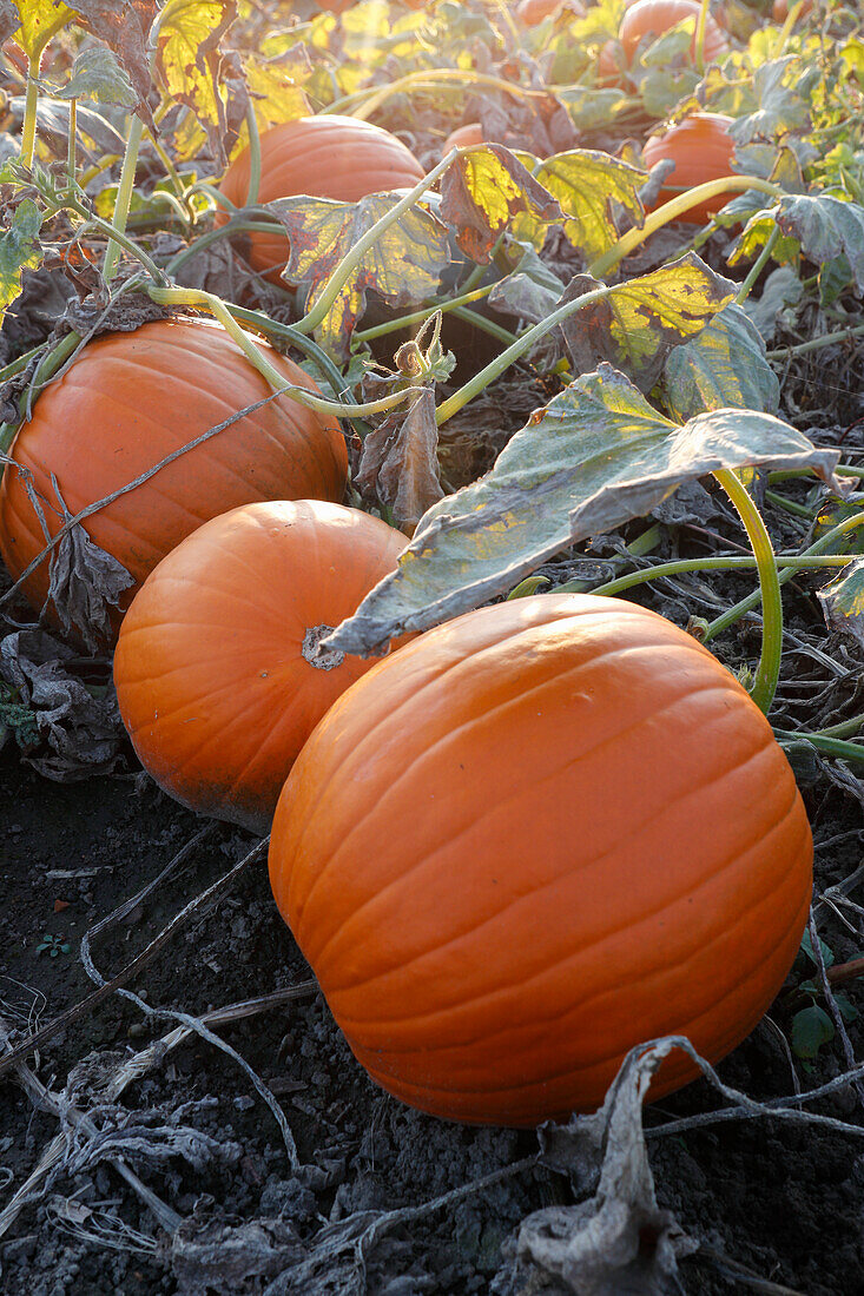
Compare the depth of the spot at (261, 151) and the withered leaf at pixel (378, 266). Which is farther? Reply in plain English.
The spot at (261, 151) is the farther one.

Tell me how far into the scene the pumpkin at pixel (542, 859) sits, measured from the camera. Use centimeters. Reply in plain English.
Maybe 74.9cm.

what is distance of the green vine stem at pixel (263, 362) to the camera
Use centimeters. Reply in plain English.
It's roughly 110.8cm from the lens.

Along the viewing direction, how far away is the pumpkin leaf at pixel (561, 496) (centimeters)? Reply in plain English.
It's about 76.9cm away.

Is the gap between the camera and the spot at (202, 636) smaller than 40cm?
No

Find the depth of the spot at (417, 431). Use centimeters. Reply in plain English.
About 108.2cm.

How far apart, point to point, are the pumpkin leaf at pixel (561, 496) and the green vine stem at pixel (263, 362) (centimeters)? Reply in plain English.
Best guess: 42.6cm.

